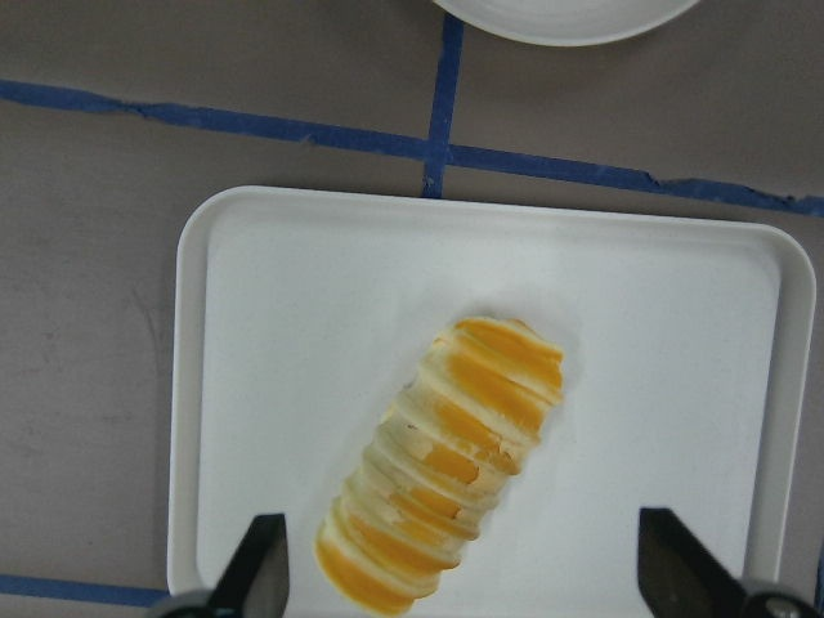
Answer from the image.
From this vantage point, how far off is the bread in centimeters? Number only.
26

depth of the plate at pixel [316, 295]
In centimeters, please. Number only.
29

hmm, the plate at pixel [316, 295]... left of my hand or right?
left

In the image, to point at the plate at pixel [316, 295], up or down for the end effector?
up

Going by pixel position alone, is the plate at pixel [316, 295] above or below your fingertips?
above

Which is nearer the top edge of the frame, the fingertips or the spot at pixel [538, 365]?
the spot at pixel [538, 365]

